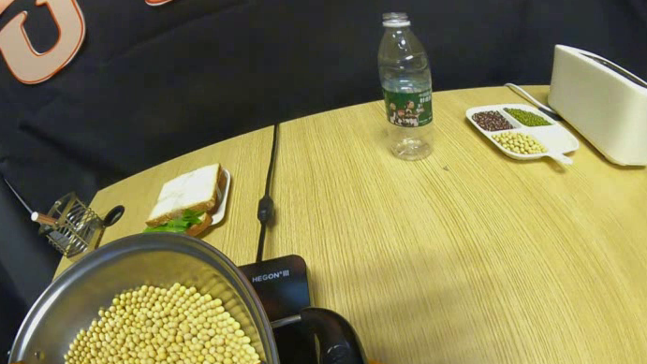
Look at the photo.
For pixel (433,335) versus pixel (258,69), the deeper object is pixel (258,69).
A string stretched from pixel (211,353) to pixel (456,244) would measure 24.4 centimeters.
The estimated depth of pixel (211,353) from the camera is 15.0 centimeters.
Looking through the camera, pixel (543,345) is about 16.1 centimeters away.
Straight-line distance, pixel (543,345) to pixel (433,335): 10.2 centimeters.
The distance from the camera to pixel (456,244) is 27.2 centimeters.
